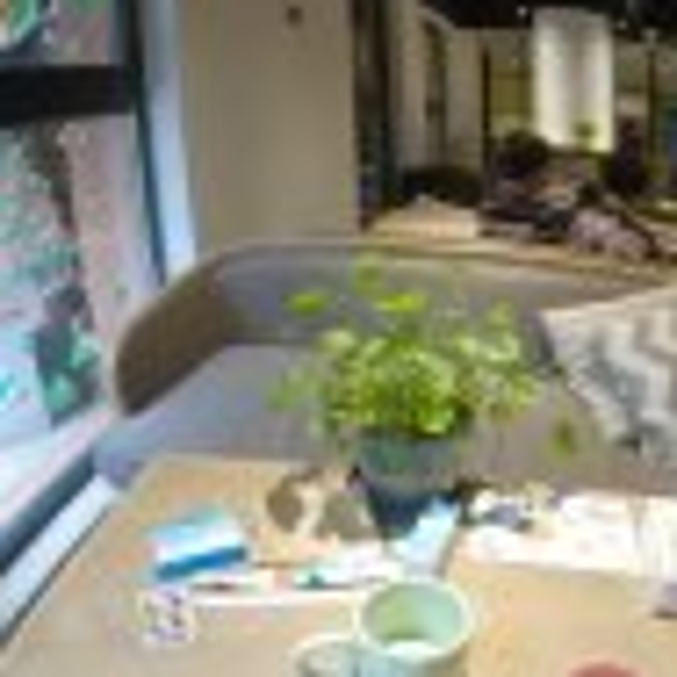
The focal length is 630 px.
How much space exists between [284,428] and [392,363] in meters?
0.688

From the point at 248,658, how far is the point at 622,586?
423 millimetres

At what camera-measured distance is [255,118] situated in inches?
95.39

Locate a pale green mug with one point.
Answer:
(414, 644)

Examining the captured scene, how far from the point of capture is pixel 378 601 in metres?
0.525

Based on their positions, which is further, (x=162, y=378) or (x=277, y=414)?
(x=162, y=378)

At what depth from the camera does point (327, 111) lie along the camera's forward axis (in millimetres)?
3242

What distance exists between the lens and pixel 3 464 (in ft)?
4.498

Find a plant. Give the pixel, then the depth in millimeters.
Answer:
(406, 385), 690 millimeters

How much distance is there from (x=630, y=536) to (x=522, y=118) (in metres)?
6.150

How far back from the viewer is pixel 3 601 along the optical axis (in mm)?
1192

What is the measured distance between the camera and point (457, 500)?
2.590 feet

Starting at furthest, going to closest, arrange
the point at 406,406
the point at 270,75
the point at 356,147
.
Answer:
the point at 356,147, the point at 270,75, the point at 406,406

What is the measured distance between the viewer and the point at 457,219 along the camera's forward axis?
3.227 metres

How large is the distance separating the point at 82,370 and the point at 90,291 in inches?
9.09

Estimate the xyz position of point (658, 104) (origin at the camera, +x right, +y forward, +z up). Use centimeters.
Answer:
(307.3, 537.8, 258.4)

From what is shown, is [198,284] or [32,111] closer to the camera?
[32,111]

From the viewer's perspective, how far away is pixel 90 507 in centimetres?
154.2

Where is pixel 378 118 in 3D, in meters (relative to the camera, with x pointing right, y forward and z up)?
(0.276, 4.417, 1.641)
